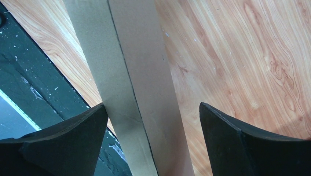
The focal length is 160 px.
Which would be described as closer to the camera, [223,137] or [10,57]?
[223,137]

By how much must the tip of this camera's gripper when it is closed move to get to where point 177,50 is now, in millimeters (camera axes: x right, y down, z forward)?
(51, -87, 152)

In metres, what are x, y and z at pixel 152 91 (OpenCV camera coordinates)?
(-0.001, 0.003, 0.121)

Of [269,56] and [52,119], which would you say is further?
[52,119]

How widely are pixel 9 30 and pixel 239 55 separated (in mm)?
430

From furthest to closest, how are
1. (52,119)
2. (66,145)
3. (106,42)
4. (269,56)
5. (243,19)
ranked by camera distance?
(52,119)
(269,56)
(243,19)
(106,42)
(66,145)

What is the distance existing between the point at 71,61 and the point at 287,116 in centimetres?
47.3

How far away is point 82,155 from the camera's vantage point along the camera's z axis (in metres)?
0.10

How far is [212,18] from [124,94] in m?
0.25

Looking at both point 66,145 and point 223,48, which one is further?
point 223,48

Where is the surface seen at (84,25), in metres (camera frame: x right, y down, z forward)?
(-0.048, -0.043, 0.109)

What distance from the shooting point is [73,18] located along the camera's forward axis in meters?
0.11

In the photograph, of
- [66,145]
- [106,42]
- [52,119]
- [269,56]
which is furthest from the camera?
[52,119]

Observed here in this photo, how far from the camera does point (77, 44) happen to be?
294 mm

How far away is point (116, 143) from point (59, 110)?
0.466 feet

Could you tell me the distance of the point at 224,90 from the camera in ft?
1.07

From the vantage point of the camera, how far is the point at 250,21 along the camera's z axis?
28.8cm

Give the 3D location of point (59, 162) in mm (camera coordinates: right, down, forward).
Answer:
(-44, 35, 72)

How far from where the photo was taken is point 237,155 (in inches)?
3.10

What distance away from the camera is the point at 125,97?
120 millimetres

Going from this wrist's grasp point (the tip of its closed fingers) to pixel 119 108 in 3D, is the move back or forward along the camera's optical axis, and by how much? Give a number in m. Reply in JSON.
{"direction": "back", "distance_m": 0.022}

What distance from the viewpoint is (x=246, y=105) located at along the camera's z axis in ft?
1.11

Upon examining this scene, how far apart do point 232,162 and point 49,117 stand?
0.36 meters

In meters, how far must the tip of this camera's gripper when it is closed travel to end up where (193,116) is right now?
0.22

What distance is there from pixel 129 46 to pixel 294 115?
420mm

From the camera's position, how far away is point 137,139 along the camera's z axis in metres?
0.13

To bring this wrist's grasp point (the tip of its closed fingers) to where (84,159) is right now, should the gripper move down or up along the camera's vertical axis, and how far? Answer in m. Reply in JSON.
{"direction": "down", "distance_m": 0.027}
